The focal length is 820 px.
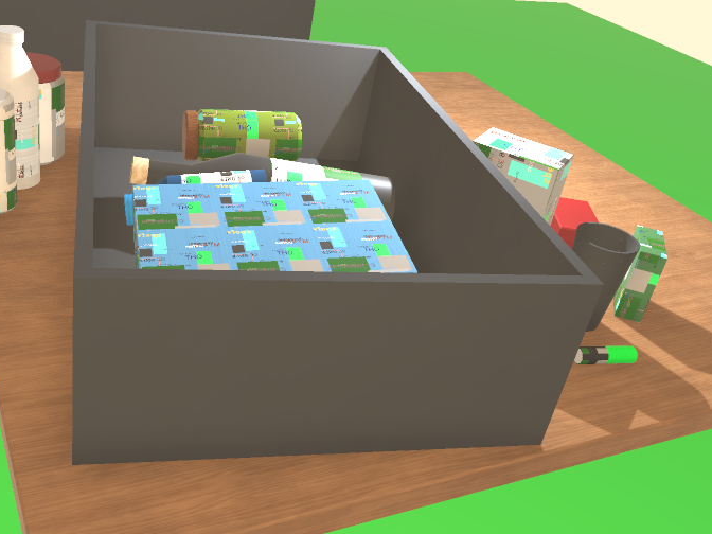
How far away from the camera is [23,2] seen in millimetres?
1655

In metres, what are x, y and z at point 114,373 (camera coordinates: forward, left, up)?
(0.583, 0.173, -0.076)

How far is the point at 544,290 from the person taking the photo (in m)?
0.645

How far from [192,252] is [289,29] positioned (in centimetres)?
141.5

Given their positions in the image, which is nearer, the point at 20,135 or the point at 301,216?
the point at 301,216

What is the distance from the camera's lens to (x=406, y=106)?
1032 mm

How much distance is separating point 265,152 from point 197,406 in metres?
0.418

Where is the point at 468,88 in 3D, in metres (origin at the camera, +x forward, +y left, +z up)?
(1.624, -0.220, 0.349)

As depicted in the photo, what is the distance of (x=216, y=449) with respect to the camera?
647 mm

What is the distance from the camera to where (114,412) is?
23.69 inches

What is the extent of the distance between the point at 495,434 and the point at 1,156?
59.0 centimetres

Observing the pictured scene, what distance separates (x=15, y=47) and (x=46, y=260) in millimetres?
248

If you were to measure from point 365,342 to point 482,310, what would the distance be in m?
0.094

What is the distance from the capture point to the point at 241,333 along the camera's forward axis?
0.593 meters

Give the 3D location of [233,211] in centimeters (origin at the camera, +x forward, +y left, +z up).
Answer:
(72.3, 10.8, 4.9)

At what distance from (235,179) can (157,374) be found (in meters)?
0.261

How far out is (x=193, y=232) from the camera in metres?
0.689

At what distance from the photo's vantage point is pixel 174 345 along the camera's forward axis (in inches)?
22.97

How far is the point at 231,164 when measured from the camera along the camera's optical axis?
0.912 meters
